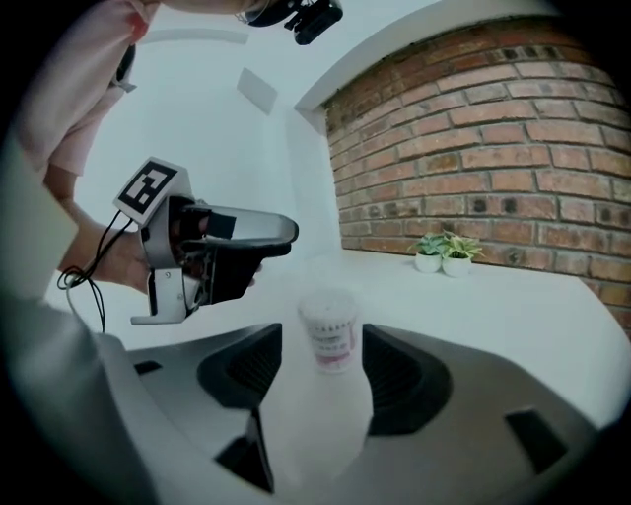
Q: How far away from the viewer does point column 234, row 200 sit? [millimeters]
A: 536mm
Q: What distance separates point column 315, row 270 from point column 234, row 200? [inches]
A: 17.2in
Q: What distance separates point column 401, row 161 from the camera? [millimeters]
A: 379mm
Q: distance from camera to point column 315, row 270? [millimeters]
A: 449mm
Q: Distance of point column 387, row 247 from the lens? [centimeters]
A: 49.1cm
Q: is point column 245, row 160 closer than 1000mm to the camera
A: yes
